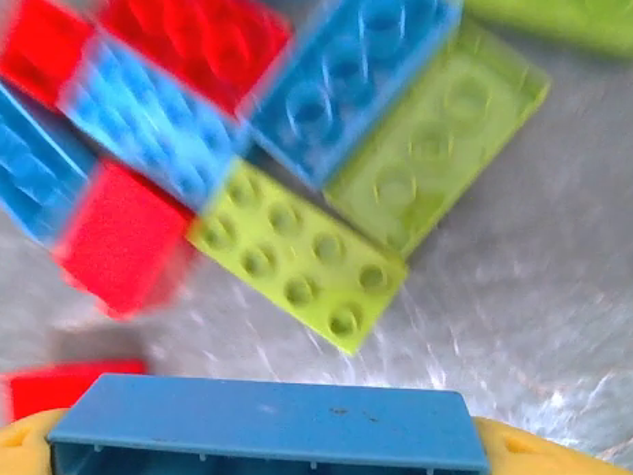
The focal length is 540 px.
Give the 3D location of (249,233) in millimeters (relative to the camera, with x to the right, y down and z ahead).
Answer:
(-21, -1, 168)

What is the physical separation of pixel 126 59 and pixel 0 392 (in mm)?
147

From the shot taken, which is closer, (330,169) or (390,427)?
(390,427)

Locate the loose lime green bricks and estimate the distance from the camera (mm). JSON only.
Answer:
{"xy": [301, 253], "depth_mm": 164}

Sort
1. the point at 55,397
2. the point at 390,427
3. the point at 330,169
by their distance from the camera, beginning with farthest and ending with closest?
the point at 55,397
the point at 330,169
the point at 390,427

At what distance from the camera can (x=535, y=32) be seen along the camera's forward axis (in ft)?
0.546

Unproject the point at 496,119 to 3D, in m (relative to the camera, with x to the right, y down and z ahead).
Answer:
(0.052, -0.034, 0.159)

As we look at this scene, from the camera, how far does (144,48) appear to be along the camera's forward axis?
174mm

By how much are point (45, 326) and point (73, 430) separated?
0.515ft

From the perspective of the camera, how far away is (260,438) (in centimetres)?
6.8

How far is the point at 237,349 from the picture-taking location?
7.46 inches

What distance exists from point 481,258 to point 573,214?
29 millimetres

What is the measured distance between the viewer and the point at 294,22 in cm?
18.2

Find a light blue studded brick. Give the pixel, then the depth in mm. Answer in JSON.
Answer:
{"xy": [267, 431], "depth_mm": 70}

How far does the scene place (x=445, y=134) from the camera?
0.163 m

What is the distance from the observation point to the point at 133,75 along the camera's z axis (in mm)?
174

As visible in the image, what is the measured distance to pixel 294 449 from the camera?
0.067 m

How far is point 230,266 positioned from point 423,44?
87 mm
